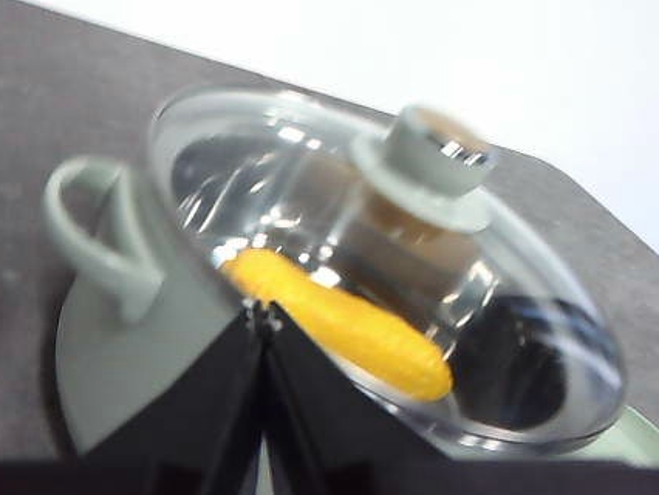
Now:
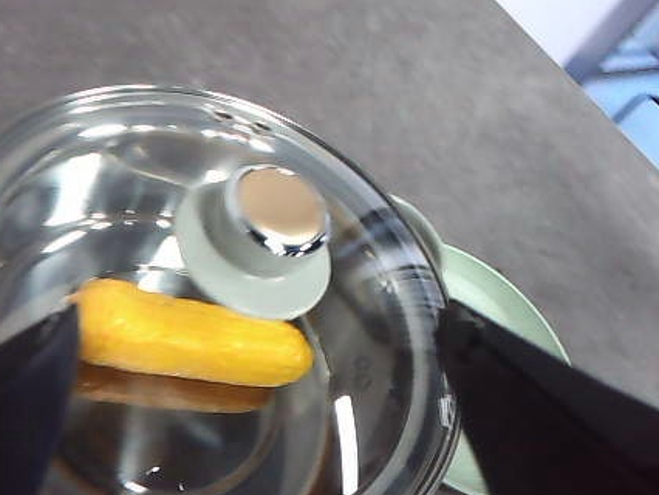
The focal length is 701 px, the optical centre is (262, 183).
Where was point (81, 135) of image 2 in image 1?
[266, 121]
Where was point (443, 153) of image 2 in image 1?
hidden
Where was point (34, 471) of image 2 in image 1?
on the gripper
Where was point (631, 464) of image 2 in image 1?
on the gripper
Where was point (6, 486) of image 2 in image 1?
on the gripper
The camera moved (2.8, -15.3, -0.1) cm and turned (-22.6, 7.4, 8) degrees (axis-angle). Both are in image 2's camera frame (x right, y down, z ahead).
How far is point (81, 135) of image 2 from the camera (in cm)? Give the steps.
Match in image 1: (266, 121)
Lens distortion: small
Without the rotation = (266, 121) rotated by (22.6, -7.4, -8) degrees = (138, -179)
Shift in y = -179 - 135 = -314 px
Pixels from centre = -179 - 183 = -362 px
Depth = (focal length · move down - pixels from centre · move ahead) / shift = (701 · (-15.3) - (-362) · (-0.1)) / (-314) = (-10725.3 - 36.2) / (-314) = -10761.5 / (-314) = 34.3 cm
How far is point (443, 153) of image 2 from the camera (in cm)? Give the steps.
Match in image 1: hidden, so can't triangulate
Depth by eye ≈ 70.4 cm
